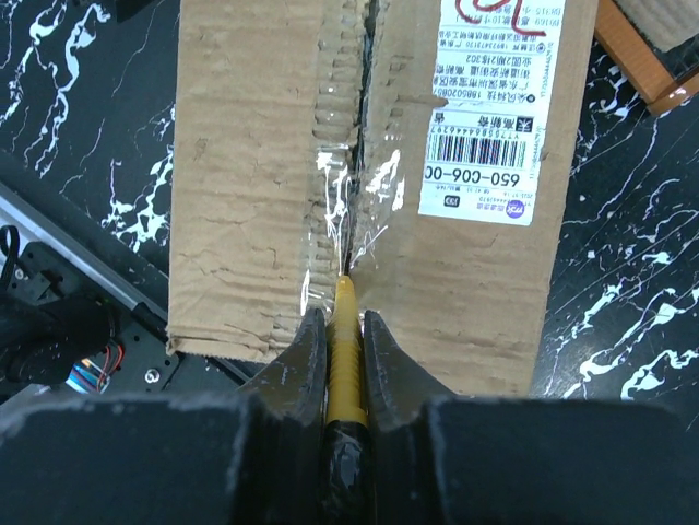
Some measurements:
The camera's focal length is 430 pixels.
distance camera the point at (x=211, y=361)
0.432 m

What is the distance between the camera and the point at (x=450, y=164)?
0.190 m

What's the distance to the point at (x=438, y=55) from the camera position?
0.185 m

